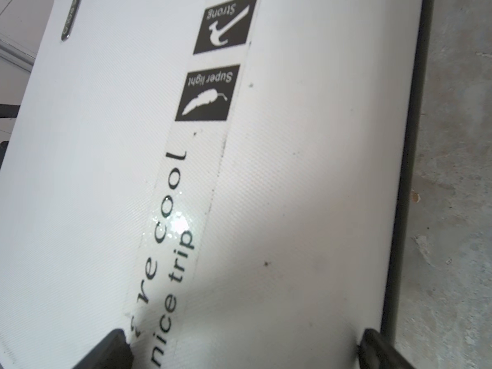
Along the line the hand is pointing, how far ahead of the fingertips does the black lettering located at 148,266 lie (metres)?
Roughly 0.015 m ahead of the tips.

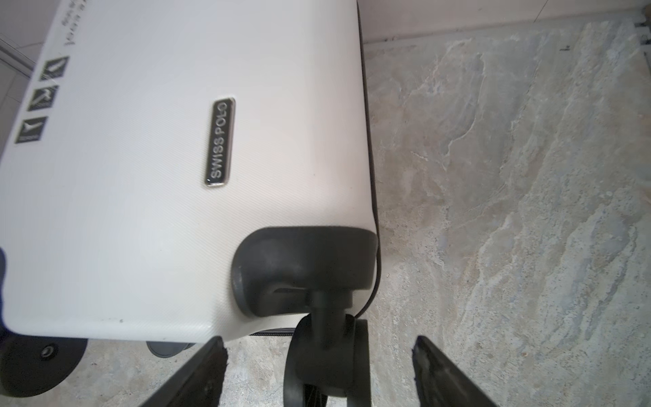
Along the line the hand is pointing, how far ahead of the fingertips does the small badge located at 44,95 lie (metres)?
Roughly 0.140 m ahead of the tips.

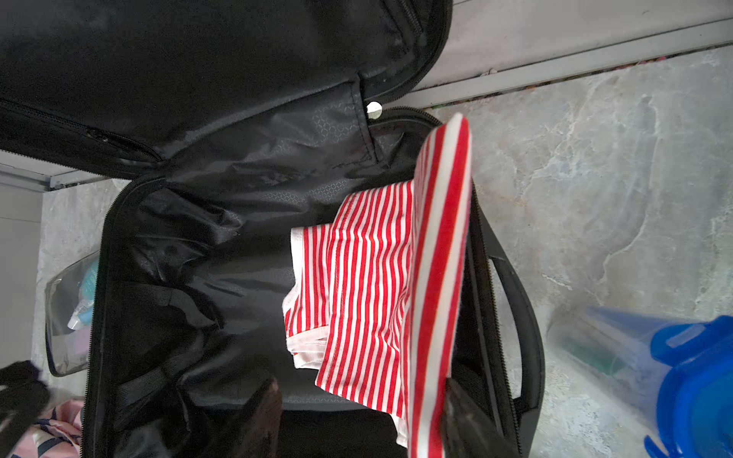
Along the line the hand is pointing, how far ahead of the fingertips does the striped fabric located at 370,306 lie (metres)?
Roughly 0.124 m ahead of the tips.

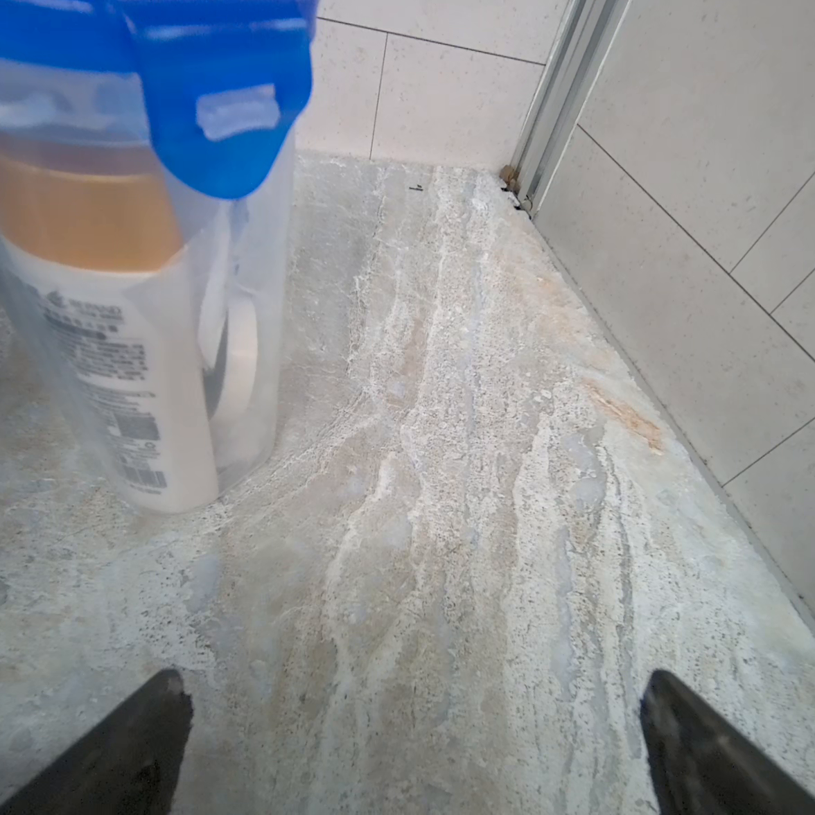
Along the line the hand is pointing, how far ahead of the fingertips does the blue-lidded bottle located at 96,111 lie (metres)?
Roughly 0.026 m ahead of the tips.

